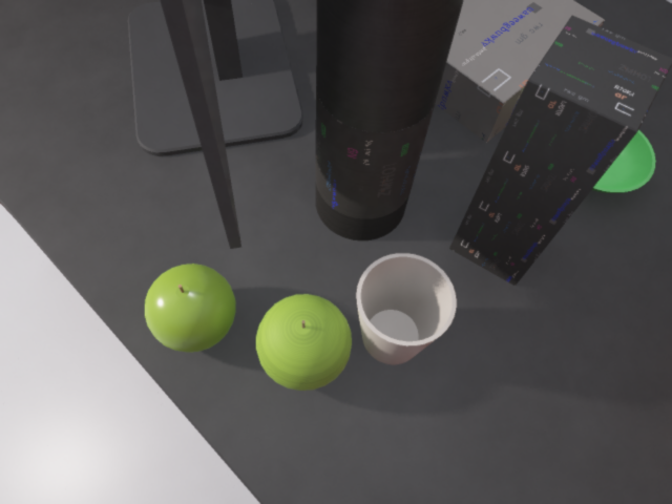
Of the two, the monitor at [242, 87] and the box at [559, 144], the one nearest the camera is the box.
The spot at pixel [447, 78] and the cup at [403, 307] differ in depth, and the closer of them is the cup at [403, 307].
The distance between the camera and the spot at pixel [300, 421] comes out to 43.9 centimetres.
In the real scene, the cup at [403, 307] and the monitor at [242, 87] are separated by 29.4 centimetres, point to point.
